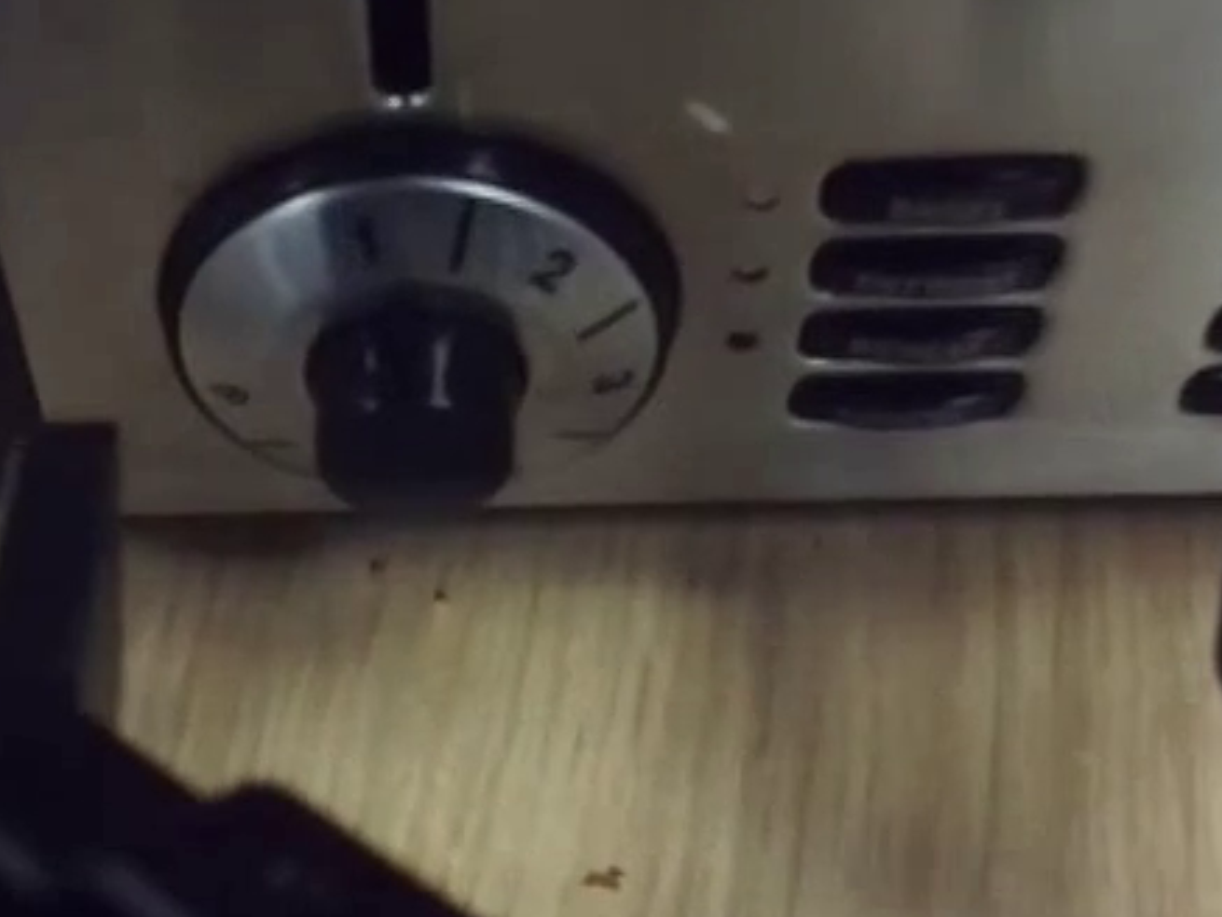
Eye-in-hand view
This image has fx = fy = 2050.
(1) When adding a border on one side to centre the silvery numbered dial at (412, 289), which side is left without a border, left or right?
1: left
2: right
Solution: 2
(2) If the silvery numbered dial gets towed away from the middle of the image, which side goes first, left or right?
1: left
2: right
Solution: 1
